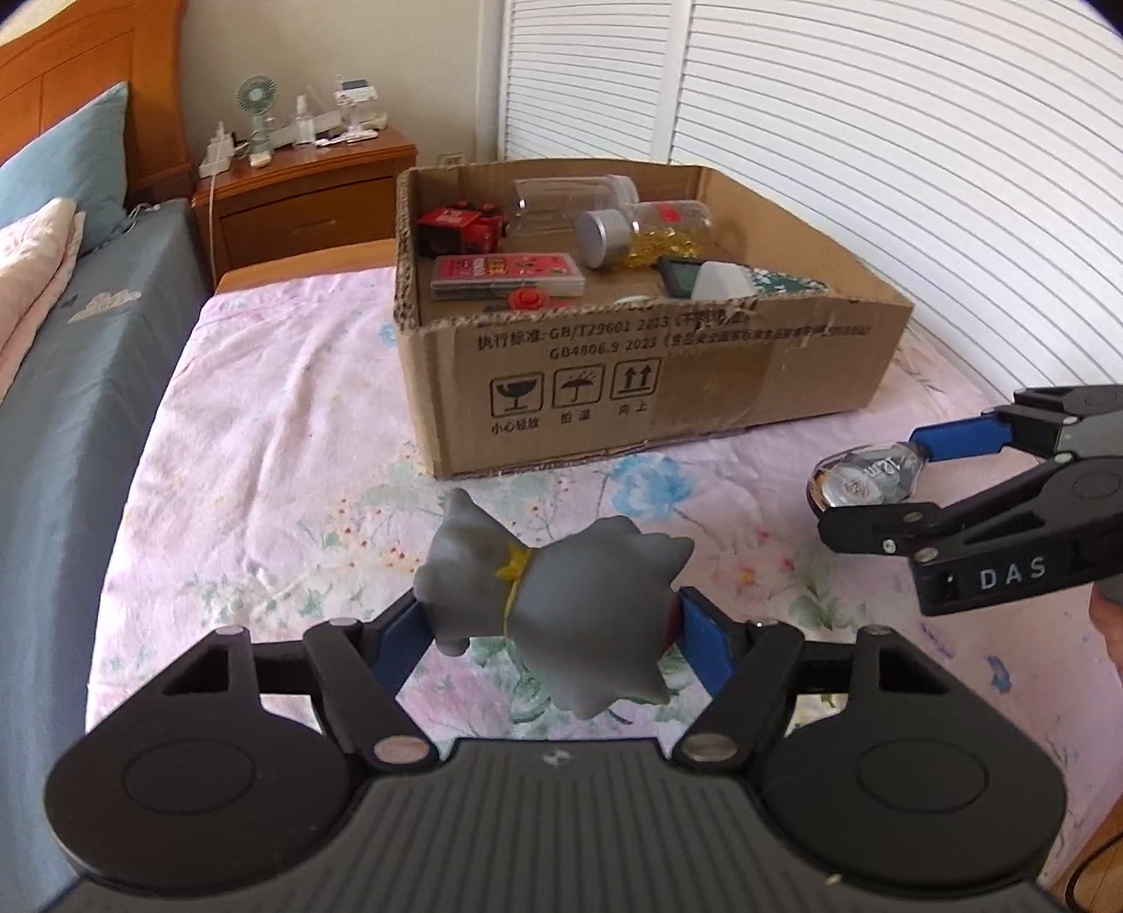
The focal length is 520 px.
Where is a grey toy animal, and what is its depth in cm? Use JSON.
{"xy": [587, 607], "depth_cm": 12.1}
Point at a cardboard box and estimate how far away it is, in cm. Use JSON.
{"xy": [544, 388], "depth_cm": 19.4}
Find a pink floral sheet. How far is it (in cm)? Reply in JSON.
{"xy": [282, 505], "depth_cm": 20.5}
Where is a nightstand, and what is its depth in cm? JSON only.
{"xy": [333, 194], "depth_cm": 88.0}
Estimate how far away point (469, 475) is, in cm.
21.8
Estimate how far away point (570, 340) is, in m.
0.181
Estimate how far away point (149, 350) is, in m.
0.527
